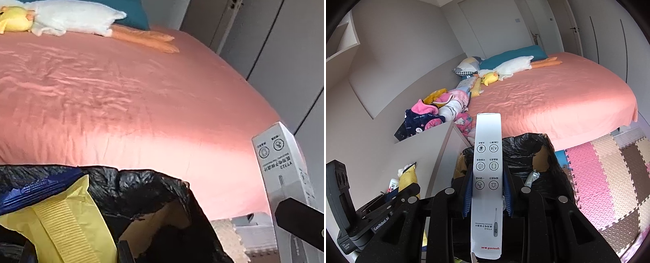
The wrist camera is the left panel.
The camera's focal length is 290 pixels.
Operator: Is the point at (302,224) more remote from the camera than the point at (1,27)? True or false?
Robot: False.
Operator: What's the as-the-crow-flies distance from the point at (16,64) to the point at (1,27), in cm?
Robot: 38.3 centimetres.
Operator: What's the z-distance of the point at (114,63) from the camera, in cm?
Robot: 129.7 centimetres.
